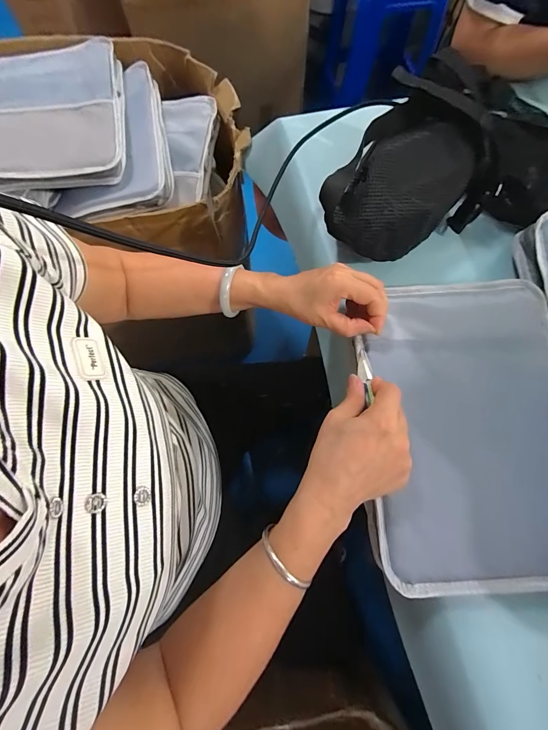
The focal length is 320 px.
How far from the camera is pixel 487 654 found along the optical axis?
11.69 inches

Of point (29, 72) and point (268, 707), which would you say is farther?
point (29, 72)

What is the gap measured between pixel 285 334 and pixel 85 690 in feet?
2.862

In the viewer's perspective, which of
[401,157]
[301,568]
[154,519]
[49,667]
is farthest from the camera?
[401,157]

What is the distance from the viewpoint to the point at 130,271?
0.369 m

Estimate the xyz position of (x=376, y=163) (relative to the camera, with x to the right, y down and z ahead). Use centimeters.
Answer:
(11.8, -23.1, 34.4)

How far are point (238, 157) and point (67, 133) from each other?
0.297m

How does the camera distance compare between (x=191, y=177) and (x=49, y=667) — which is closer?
(x=49, y=667)

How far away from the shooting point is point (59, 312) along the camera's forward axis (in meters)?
0.222

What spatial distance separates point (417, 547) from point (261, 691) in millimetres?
362

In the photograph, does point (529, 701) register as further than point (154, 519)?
Yes

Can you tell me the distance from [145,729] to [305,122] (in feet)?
2.283

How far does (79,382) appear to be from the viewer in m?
0.217

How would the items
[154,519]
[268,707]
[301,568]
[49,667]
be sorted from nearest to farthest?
[49,667] < [154,519] < [301,568] < [268,707]

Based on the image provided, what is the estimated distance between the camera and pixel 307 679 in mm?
478

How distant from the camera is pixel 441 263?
411mm

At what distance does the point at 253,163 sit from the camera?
55.2 centimetres

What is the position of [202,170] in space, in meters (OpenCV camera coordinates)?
(-0.130, -0.366, 0.581)

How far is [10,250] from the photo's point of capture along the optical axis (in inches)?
7.77

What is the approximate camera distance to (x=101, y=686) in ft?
0.605

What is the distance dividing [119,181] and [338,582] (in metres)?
0.878

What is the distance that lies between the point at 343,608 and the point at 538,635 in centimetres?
41.5

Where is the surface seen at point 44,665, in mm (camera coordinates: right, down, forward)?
(-105, 138, 162)
